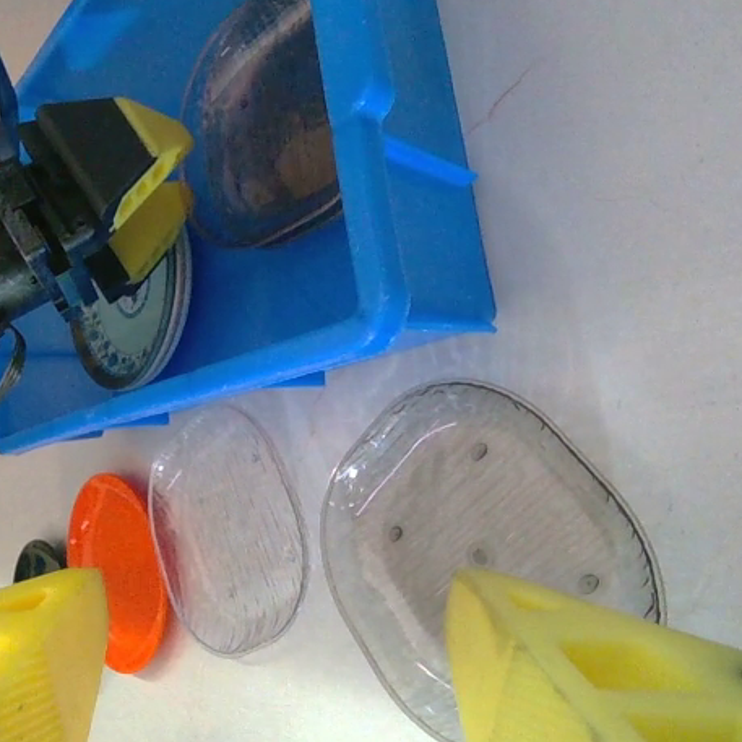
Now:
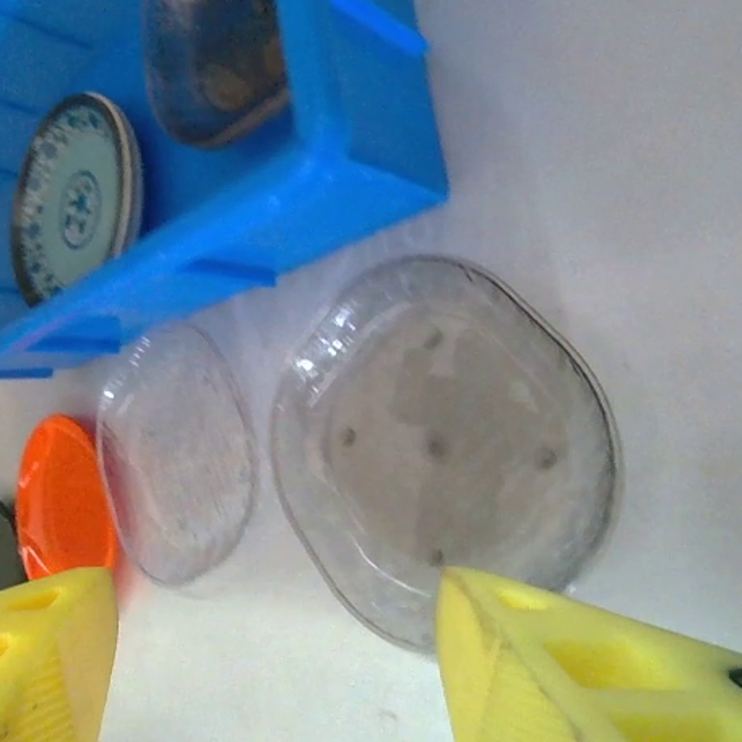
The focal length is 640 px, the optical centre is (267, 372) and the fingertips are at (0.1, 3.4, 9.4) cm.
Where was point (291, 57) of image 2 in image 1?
[349, 214]
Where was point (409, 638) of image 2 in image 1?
[456, 740]
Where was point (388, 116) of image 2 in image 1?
[440, 259]
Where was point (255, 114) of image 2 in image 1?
[302, 221]
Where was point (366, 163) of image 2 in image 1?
[421, 314]
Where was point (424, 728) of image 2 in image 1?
out of view
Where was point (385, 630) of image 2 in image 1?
[433, 728]
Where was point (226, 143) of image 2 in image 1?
[272, 244]
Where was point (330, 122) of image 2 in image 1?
[390, 293]
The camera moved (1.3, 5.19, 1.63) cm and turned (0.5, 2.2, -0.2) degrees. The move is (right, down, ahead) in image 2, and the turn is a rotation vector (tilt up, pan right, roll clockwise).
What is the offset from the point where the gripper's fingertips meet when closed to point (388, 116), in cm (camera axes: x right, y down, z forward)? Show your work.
In image 1: (440, 259)
Lens distortion: small
Without the rotation = (440, 259) rotated by (-0.5, -2.2, 0.2) degrees = (414, 266)
Parallax in y = 266 - 116 = 150 px
Pixels from centre = 266 - 372 = -106 px
Depth = (focal length * move down - pixels from centre * move ahead) / parallax = (640 * 5.19 - (-106) * 1.63) / 150 = (3321.6 - (-172.78)) / 150 = 3494.38 / 150 = 23.3 cm
Right of the camera = (x - centre x) * depth / focal length = (388 - 267) * 23.3 / 640 = 4.4 cm
Down from the camera = (y - centre y) * depth / focal length = (116 - 372) * 23.3 / 640 = -9.3 cm
From the fingertips = (right, down, depth) - fingertips = (4.4, -9.3, 23.3) - (0.1, 3.4, 9.4) = (4.3, -12.7, 13.9) cm
Between the fingers? no
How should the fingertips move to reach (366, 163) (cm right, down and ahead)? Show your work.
In image 1: (421, 314)
Lens distortion: small
Without the rotation = (421, 314) rotated by (-0.5, -2.2, 0.2) degrees = (395, 321)
Parallax in y = 321 - 163 = 158 px
Pixels from centre = 321 - 372 = -51 px
Depth = (focal length * move down - pixels from centre * move ahead) / parallax = (640 * 5.19 - (-51) * 1.63) / 158 = (3321.6 - (-83.13)) / 158 = 3404.73 / 158 = 21.5 cm
Right of the camera = (x - centre x) * depth / focal length = (366 - 267) * 21.5 / 640 = 3.3 cm
Down from the camera = (y - centre y) * depth / focal length = (163 - 372) * 21.5 / 640 = -7.0 cm
From the fingertips = (right, down, depth) - fingertips = (3.3, -7.0, 21.5) - (0.1, 3.4, 9.4) = (3.2, -10.4, 12.1) cm
Between the fingers? no
